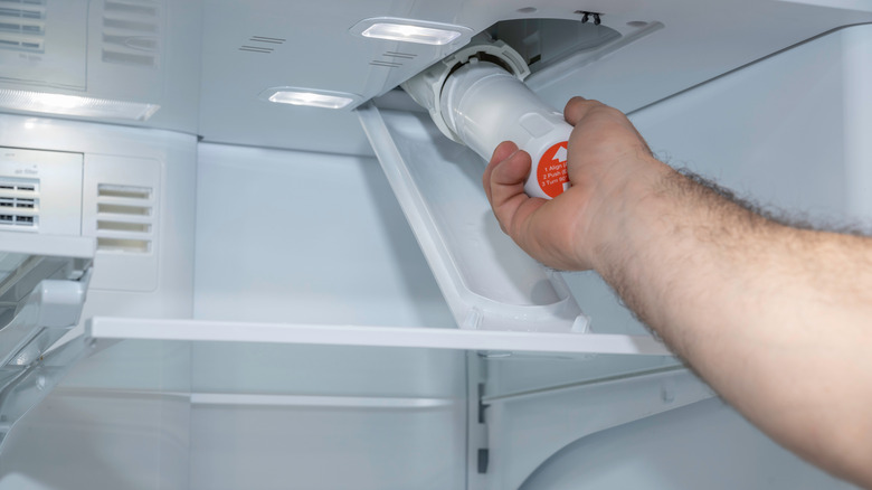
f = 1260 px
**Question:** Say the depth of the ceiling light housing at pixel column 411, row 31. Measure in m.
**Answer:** 1.08 m.

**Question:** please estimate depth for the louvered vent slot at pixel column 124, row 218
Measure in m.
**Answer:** 1.38 m.

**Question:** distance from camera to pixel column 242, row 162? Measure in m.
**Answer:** 1.51 m.

